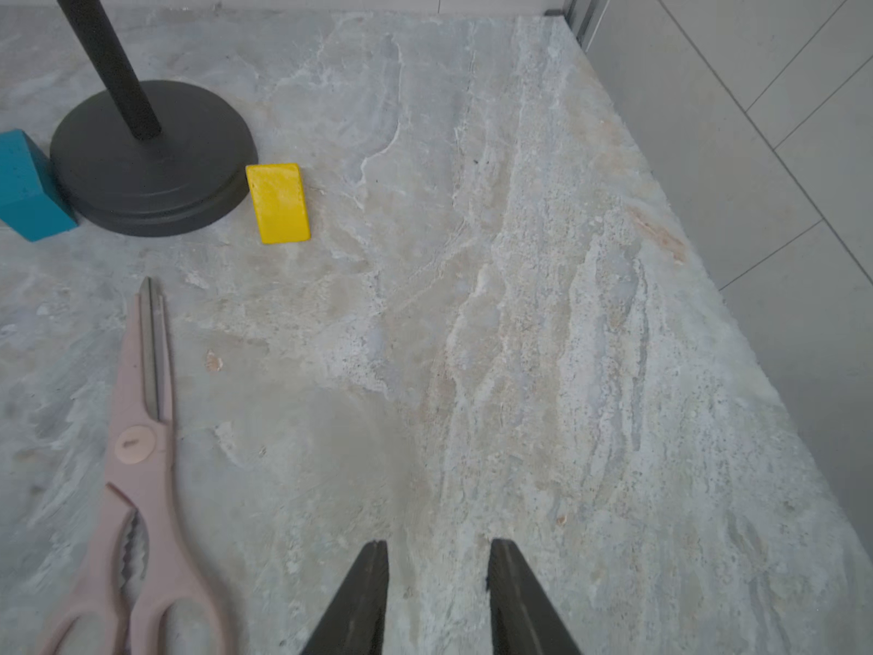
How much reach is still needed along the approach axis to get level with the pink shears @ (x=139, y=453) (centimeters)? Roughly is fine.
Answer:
7 cm
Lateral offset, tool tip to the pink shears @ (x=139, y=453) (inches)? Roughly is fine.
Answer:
Left by 6 in
